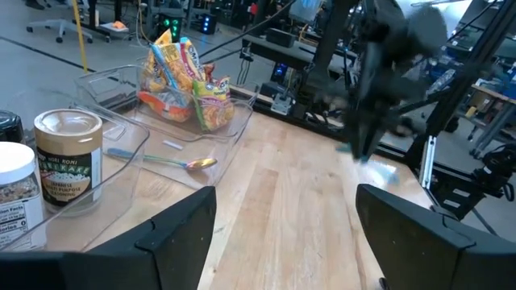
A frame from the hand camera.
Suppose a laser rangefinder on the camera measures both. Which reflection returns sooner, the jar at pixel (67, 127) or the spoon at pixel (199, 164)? The jar
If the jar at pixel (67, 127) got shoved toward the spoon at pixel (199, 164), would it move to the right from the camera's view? Yes
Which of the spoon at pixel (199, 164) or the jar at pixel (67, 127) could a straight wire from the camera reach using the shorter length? The jar
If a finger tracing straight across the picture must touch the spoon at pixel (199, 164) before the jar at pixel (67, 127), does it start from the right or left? Right
